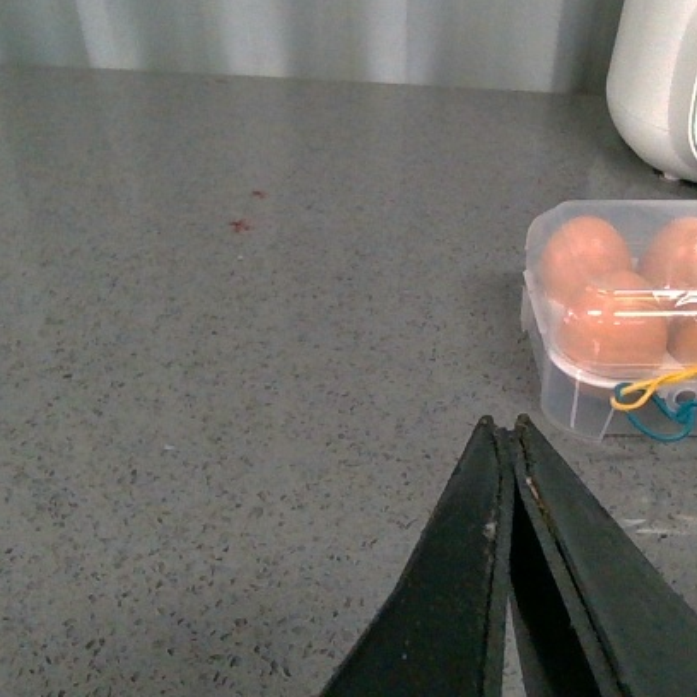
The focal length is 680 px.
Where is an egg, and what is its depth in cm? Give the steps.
Pixel: (588, 248)
Edge pixels: (540, 275), (619, 234)
Size in the image = sqrt((619 - 540)^2 + (275 - 234)^2) = 89 px
Real size ≈ 3.8 cm
Distance = focal length * real size / size in the image = 680 * 3.8 / 89 = 29.0 cm
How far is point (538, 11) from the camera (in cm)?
67.1
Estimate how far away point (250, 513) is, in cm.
23.1
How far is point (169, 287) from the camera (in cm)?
35.4
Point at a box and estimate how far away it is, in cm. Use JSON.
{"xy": [663, 325], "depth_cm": 25.0}
